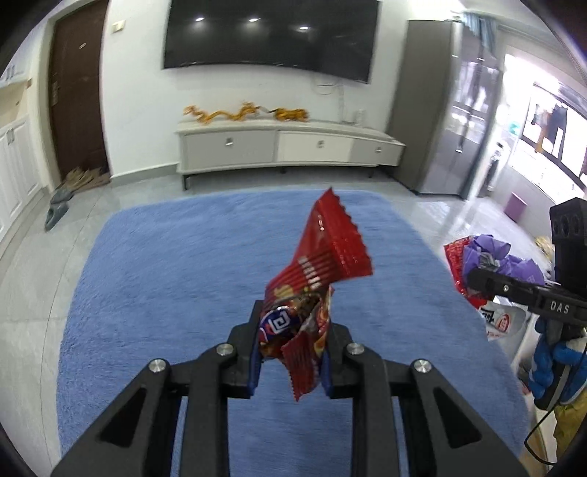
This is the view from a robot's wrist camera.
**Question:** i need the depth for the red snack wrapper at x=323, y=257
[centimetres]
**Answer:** Roughly 8.3 centimetres from the viewpoint.

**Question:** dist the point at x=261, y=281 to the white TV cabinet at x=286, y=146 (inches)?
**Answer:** Straight line: 52.6 inches.

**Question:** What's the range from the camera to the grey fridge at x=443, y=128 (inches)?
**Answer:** I'd say 51.9 inches.

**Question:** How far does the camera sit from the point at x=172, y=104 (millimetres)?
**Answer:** 1152 millimetres.

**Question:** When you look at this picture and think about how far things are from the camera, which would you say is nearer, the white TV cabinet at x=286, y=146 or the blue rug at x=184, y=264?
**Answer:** That's the blue rug.

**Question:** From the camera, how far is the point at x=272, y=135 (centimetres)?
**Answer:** Maybe 131.5 centimetres.

